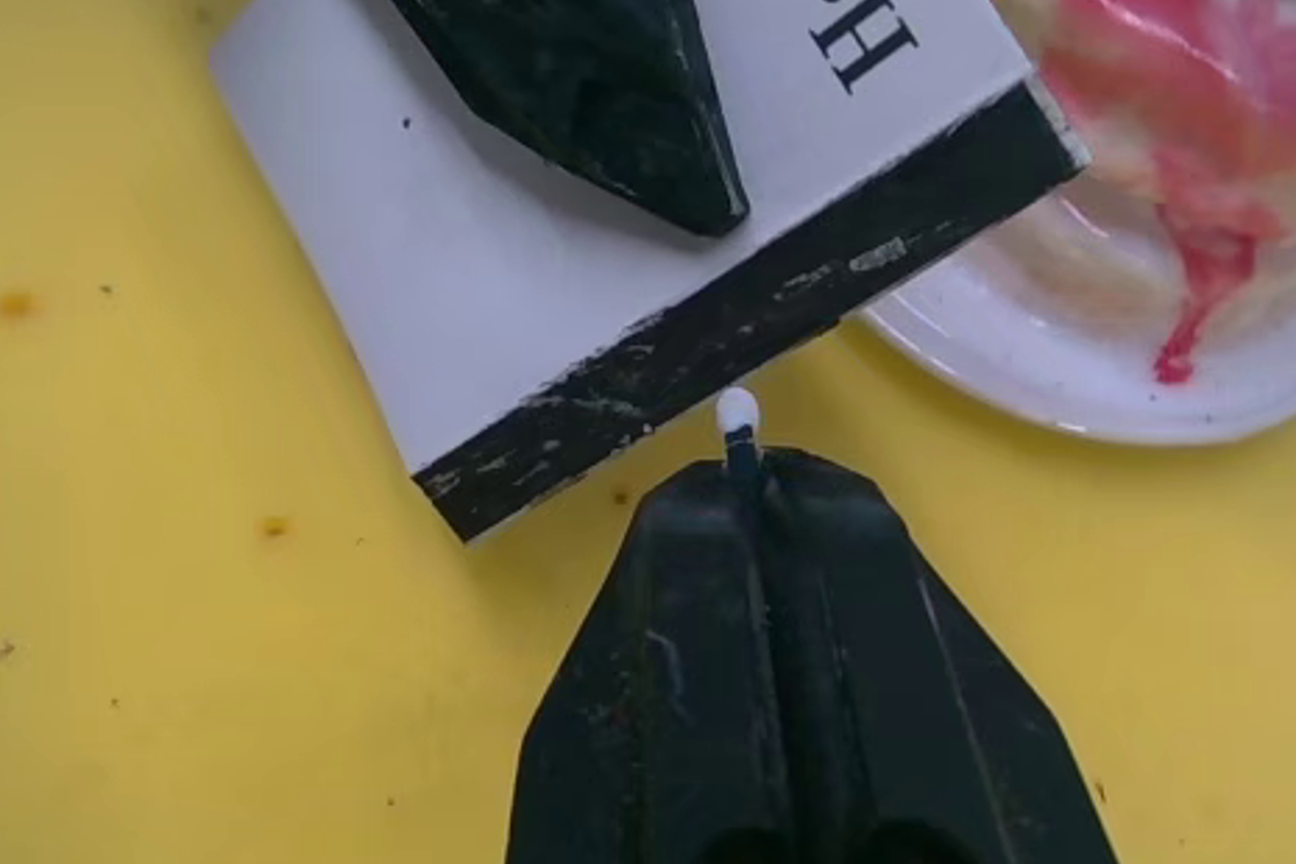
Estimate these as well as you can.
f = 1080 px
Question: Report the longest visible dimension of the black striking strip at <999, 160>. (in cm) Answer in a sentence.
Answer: A ruler laid along the black striking strip at <999, 160> would read about 8.3 cm.

